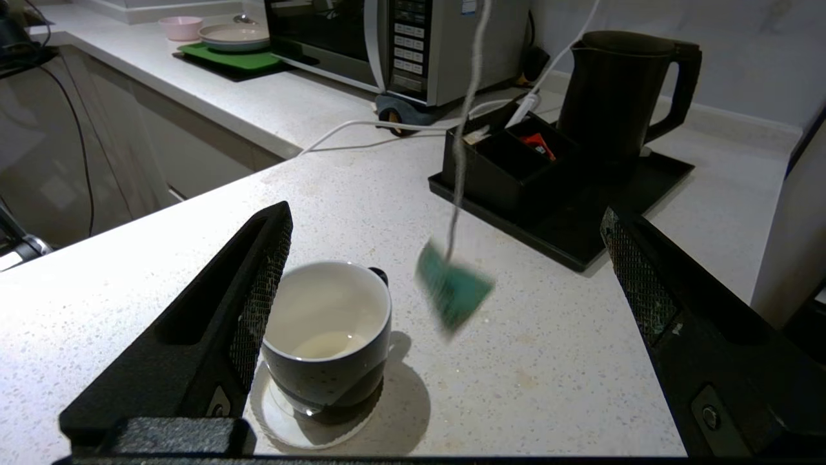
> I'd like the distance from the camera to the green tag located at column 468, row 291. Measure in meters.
Roughly 0.421m.
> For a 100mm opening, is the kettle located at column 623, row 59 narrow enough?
No.
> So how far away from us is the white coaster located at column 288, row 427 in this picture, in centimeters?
Roughly 30.1cm.
